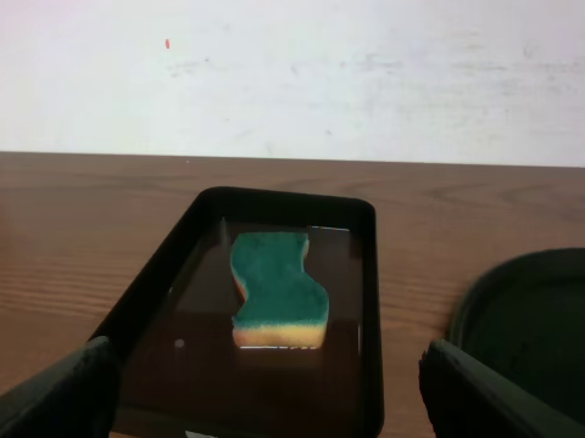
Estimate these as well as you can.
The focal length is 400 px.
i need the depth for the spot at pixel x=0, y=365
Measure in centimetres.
27.9 centimetres
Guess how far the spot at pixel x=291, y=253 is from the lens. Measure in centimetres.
35.4 centimetres
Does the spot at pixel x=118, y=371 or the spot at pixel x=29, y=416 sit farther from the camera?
the spot at pixel x=118, y=371
